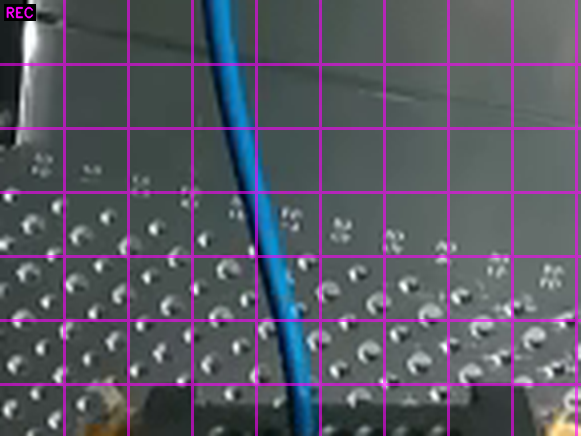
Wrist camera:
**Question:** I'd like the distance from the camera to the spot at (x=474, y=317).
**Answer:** 0.453 m

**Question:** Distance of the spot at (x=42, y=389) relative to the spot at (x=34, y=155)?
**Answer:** 0.098 m

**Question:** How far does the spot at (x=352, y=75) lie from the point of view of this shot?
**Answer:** 0.443 m

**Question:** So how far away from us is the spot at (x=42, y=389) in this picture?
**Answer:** 0.498 m

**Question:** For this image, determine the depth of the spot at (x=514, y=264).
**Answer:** 0.446 m

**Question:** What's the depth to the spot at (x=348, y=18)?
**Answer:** 0.439 m

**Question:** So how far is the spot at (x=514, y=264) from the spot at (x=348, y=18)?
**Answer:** 0.108 m

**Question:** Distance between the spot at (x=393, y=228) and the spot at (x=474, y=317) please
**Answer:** 0.045 m

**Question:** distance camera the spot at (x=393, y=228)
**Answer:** 0.452 m

